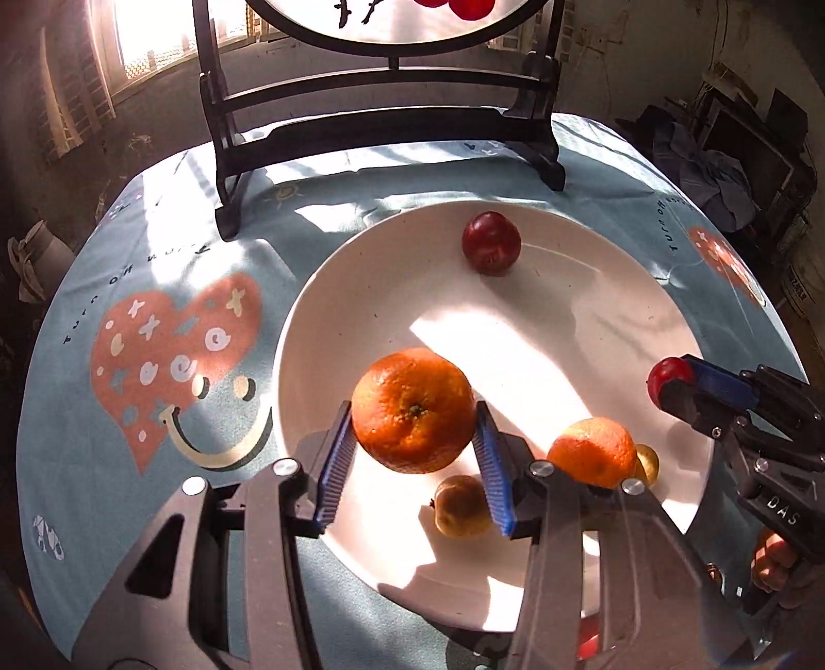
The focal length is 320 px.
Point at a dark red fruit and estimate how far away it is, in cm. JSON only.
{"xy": [490, 241], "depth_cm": 19.0}
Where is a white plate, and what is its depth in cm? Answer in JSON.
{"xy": [592, 320], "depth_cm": 19.5}
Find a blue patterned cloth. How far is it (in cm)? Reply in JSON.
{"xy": [154, 335], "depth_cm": 16.9}
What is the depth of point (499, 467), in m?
0.081
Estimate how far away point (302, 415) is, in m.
0.133
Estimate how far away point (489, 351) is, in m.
0.180
